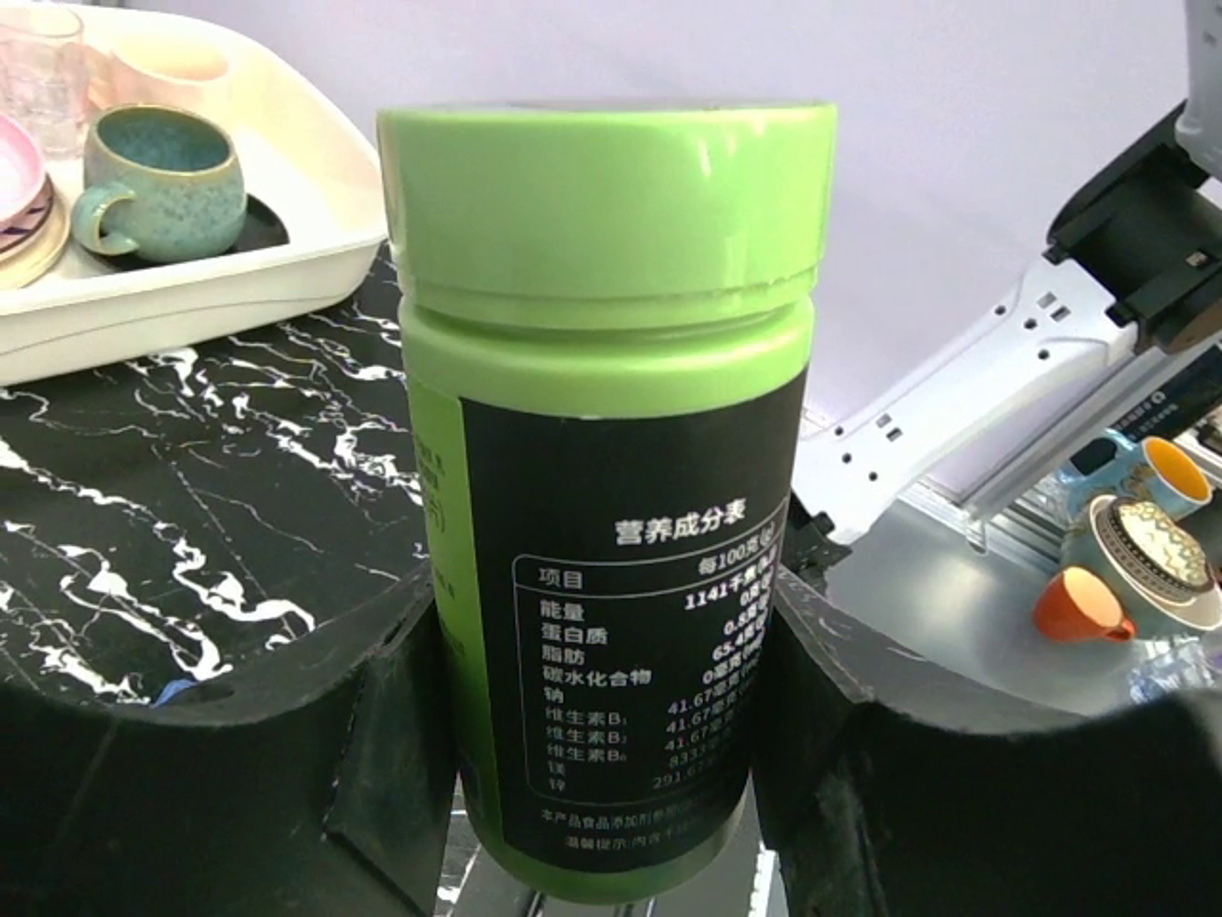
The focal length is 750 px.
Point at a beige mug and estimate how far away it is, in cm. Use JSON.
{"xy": [176, 67], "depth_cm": 62.6}
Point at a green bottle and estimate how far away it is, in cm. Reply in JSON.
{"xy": [608, 266], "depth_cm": 6.5}
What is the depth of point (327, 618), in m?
0.451
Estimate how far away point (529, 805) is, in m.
0.102
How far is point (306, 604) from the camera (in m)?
0.451
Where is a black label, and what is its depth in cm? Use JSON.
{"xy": [631, 533], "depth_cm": 7.9}
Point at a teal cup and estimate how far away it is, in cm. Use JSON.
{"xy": [163, 199], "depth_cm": 51.8}
